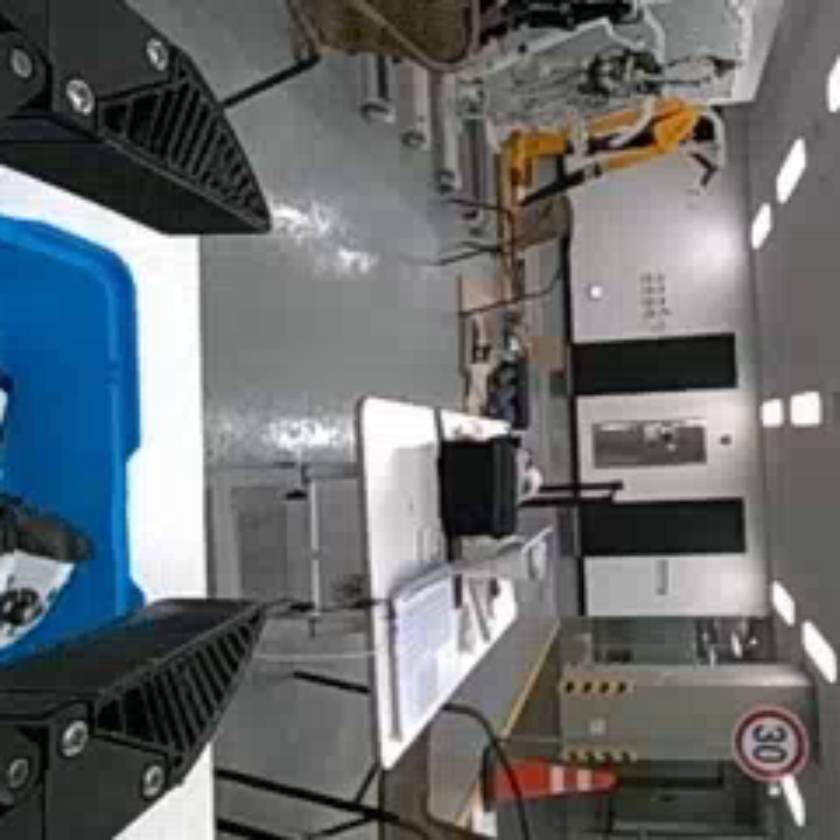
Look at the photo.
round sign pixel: x=768, y=743
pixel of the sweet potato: not in this picture
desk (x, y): x=393, y=460
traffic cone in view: YES
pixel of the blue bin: x=120, y=351
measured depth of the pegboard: pegboard not found
